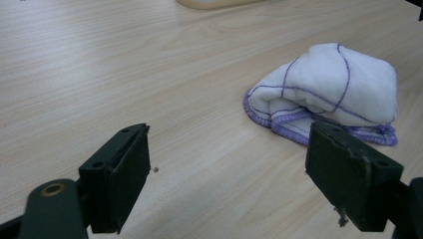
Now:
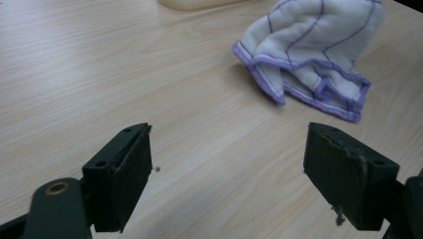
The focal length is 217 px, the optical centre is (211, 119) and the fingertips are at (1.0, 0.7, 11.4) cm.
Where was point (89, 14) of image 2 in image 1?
[108, 11]
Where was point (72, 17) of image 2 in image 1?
[93, 14]
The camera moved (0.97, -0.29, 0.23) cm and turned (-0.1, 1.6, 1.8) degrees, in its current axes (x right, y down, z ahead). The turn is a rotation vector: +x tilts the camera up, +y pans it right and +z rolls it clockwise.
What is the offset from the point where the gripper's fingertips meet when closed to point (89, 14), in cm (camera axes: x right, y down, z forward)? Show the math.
Same point in image 1: (108, 11)
Lens distortion: small
With the camera's turn undone = (108, 11) rotated by (0.1, -1.6, -1.8) degrees = (97, 12)
Disparity in x = 97 - 89 = 8 px, too small to triangulate
Estimated depth: about 24.8 cm
Right of the camera: about -14.1 cm
Down from the camera: about -12.2 cm
From the fingertips = (right, down, depth) - fingertips = (-14.1, -12.2, 24.8) - (1.0, 0.7, 11.4) = (-15.1, -12.9, 13.4) cm
Between the fingers? no
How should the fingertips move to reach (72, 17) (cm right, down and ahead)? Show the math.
Same point in image 1: (93, 14)
Lens distortion: small
With the camera's turn undone = (93, 14) rotated by (0.1, -1.6, -1.8) degrees = (82, 16)
Disparity in x = 82 - 72 = 10 px
Pixels from centre = 82 - 211 = -129 px
Depth = (focal length * move right - pixels from centre * move ahead) / disparity = (217 * 0.97 - (-129) * 0.23) / 10 = (210.49 - (-29.67)) / 10 = 240.16 / 10 = 24.0 cm
Right of the camera: about -15.6 cm
Down from the camera: about -11.5 cm
From the fingertips = (right, down, depth) - fingertips = (-15.6, -11.5, 24.0) - (1.0, 0.7, 11.4) = (-16.6, -12.2, 12.6) cm
Between the fingers? no
